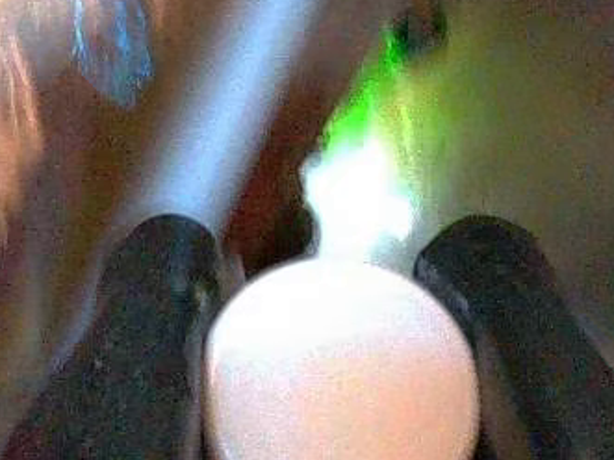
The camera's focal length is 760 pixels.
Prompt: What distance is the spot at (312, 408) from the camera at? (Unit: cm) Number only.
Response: 7.3

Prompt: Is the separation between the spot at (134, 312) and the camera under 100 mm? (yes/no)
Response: yes

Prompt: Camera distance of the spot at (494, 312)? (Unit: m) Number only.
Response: 0.079

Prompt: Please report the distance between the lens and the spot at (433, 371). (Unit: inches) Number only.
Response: 3.0

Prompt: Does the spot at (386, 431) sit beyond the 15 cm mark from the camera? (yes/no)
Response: no

